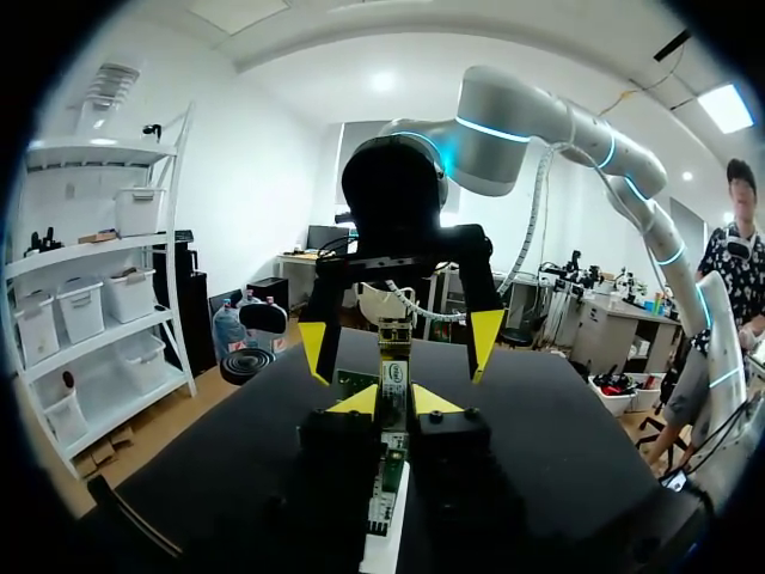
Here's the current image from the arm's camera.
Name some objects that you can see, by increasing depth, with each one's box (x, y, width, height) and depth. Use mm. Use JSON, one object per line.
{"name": "black office chair", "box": [220, 304, 68, 82], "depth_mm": 996}
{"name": "black stool", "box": [497, 328, 36, 20], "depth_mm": 1806}
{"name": "black computer monitor", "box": [306, 225, 44, 30], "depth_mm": 3150}

